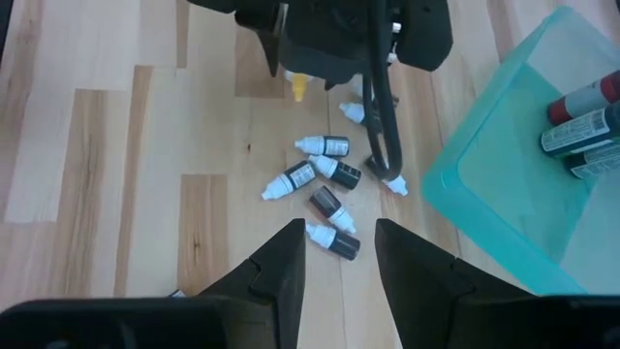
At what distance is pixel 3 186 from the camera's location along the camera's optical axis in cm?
23.3

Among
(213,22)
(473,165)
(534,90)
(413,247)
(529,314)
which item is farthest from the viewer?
(534,90)

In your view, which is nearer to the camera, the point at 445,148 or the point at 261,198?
the point at 261,198

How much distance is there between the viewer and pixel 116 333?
36 millimetres

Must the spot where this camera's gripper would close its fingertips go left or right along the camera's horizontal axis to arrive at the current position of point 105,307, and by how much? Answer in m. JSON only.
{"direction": "left", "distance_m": 0.034}

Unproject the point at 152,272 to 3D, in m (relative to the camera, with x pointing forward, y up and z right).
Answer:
(0.240, -0.074, -0.122)

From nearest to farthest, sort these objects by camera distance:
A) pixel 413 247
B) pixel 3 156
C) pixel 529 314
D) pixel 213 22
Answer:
1. pixel 529 314
2. pixel 413 247
3. pixel 3 156
4. pixel 213 22

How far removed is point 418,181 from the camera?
310mm

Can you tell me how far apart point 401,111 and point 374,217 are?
0.117 metres

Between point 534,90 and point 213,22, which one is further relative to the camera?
point 534,90

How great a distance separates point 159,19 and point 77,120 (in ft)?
0.390

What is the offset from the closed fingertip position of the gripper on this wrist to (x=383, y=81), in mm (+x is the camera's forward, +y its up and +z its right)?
(49, 66, 26)

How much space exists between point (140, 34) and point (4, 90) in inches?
4.50

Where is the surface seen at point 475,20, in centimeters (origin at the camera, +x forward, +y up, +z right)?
(38.3, 19.1, 20.2)

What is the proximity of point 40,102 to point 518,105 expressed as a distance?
0.476 m

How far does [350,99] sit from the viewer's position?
0.317 meters

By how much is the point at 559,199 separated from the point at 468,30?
22.1 cm

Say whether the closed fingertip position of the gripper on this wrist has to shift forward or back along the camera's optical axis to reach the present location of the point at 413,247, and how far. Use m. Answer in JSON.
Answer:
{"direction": "back", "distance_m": 0.029}

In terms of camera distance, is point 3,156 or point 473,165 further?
point 473,165

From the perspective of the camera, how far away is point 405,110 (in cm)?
32.8

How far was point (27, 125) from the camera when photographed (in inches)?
9.71

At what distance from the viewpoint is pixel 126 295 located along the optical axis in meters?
0.233

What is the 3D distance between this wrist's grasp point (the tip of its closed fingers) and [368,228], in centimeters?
18.5

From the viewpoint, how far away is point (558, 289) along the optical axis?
0.267 metres

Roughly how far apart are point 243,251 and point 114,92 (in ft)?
0.576

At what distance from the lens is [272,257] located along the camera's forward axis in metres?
0.076

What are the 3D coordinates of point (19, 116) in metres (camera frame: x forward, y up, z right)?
(0.247, 0.047, -0.231)
